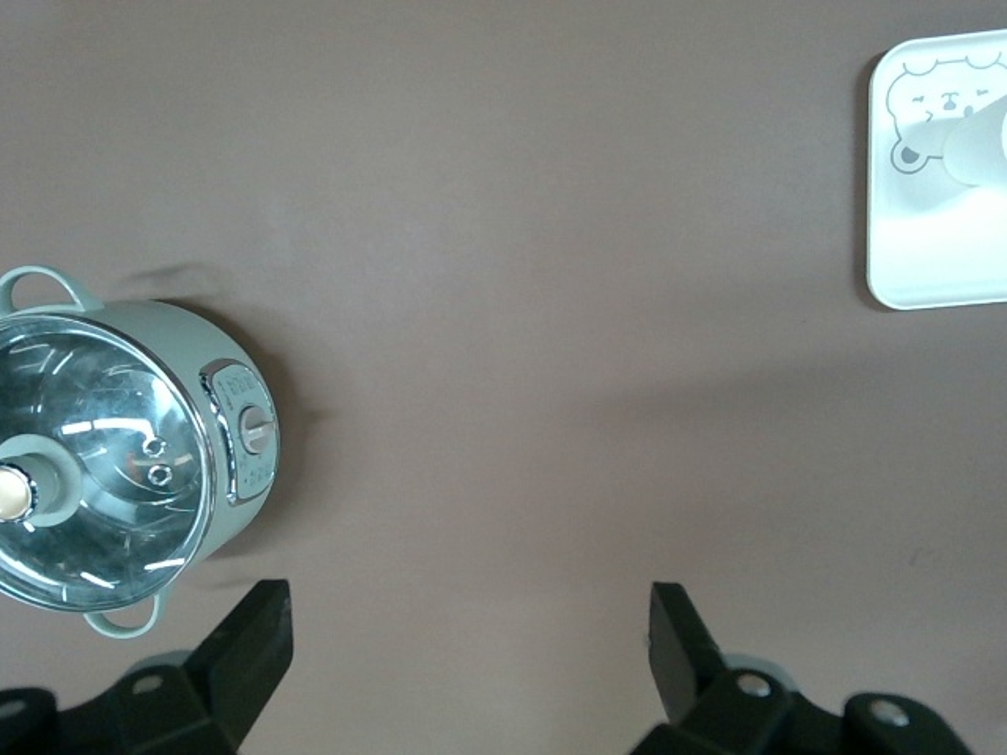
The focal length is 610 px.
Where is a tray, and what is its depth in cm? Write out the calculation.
Location: (929, 236)
Edges: (936, 38), (936, 307)
Size in pixels = 307 - 38 = 269 px
Real size ≈ 22.2 cm
Distance = focal length × real size / size in pixels = 610 × 22.2 / 269 = 50.3 cm
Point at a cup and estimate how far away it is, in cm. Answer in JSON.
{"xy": [984, 150], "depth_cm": 51.5}
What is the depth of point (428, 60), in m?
0.529
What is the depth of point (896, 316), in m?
0.545
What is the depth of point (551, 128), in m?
0.533
